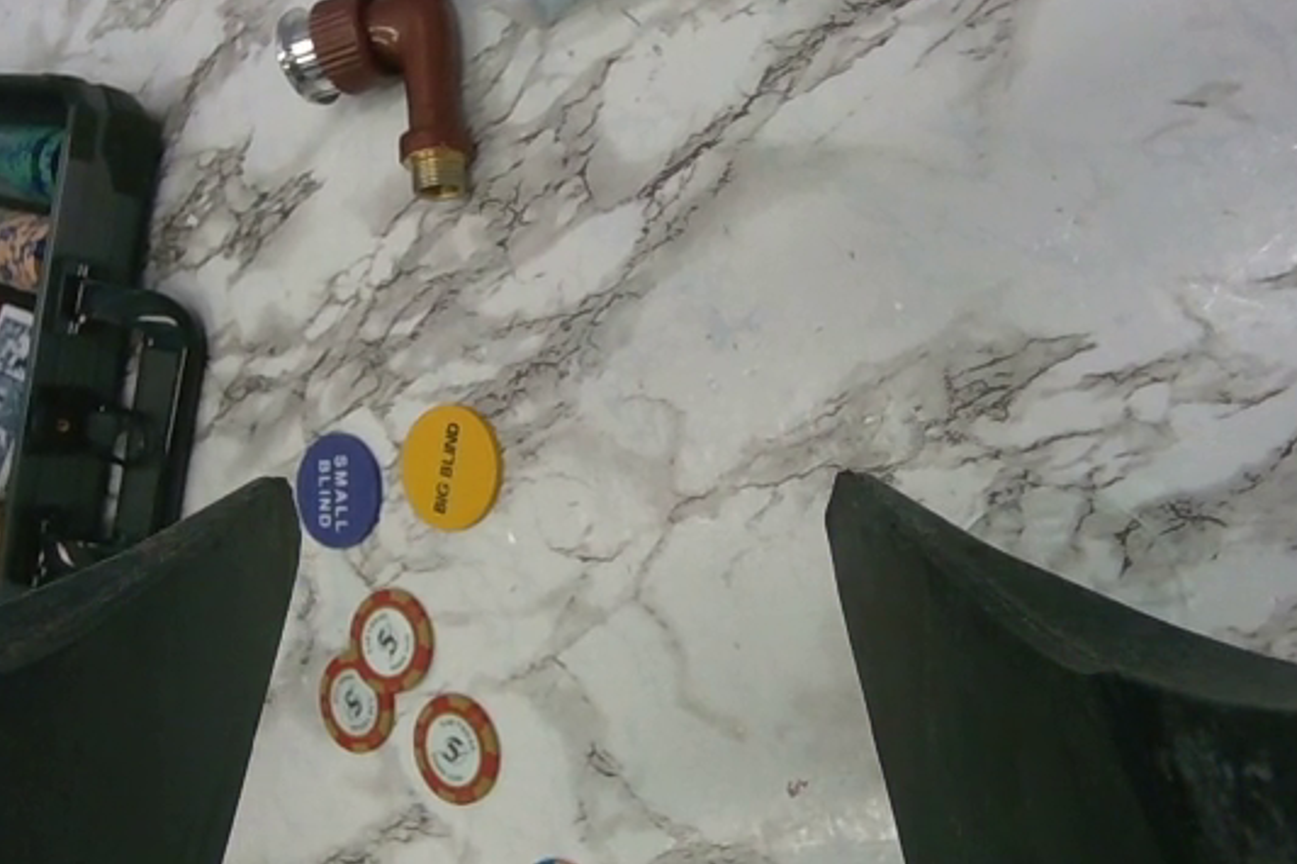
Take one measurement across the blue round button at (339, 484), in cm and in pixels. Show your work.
Real size ≈ 4.6 cm
Opposite edges: (339, 434), (339, 546)
Apparent size = 546 - 434 = 112 px
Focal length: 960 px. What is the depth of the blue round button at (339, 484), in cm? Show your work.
Distance from the camera = focal length · real size / apparent size = 960 · 4.6 / 112 = 39.4 cm
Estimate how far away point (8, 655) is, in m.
0.081
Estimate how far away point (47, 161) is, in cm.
44.5
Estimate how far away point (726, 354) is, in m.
0.307
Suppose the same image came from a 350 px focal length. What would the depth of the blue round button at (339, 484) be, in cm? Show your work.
Distance from the camera = focal length · real size / apparent size = 350 · 4.6 / 112 = 14.4 cm
